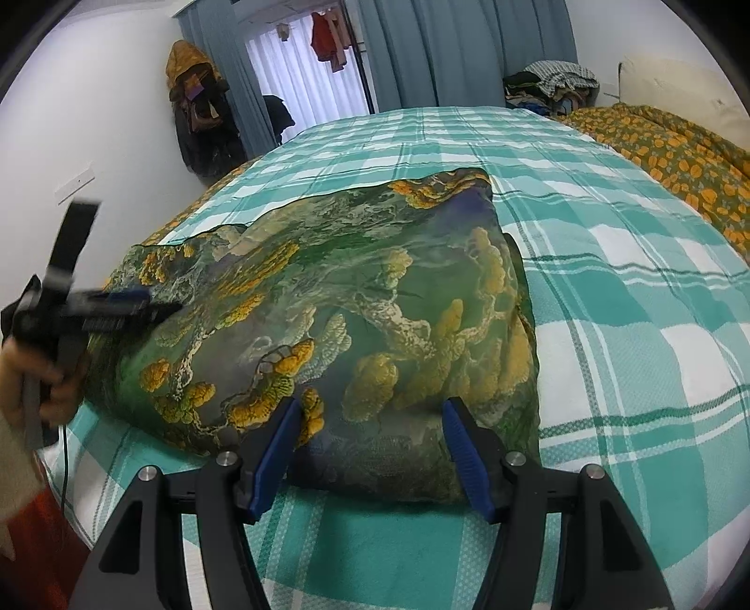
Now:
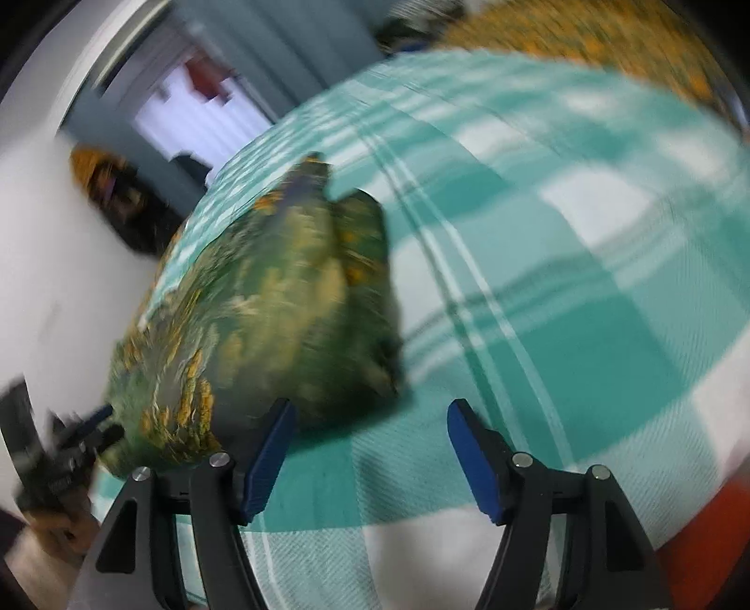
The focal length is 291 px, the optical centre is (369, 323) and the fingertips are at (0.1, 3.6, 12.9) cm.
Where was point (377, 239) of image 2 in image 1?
[529, 302]
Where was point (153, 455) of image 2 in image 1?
[149, 420]
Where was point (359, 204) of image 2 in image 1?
[515, 254]
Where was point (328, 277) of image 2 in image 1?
[517, 344]
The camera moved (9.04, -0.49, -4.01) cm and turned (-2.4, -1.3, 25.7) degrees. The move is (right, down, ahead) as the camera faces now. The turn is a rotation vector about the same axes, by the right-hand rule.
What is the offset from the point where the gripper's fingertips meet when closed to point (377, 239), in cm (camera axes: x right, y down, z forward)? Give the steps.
In image 1: (529, 302)
Lens distortion: too large to triangulate
Depth ~ 21.7 cm
Right of the camera ~ 0.6 cm
Down from the camera ~ -6.5 cm
From the fingertips = (right, down, depth) - fingertips = (0.6, -6.5, 21.7) - (0.1, 3.6, 12.9) = (0.5, -10.1, 8.8) cm
If I closed now, would that point be between the fingertips? no
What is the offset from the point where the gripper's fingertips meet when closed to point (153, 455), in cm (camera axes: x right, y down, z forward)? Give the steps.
In image 1: (149, 420)
Lens distortion: too large to triangulate
Depth ~ 18.2 cm
Right of the camera ~ -18.8 cm
Down from the camera ~ 11.5 cm
From the fingertips = (right, down, depth) - fingertips = (-18.8, 11.5, 18.2) - (0.1, 3.6, 12.9) = (-18.9, 7.9, 5.3) cm
If I closed now, would that point be between the fingertips? no
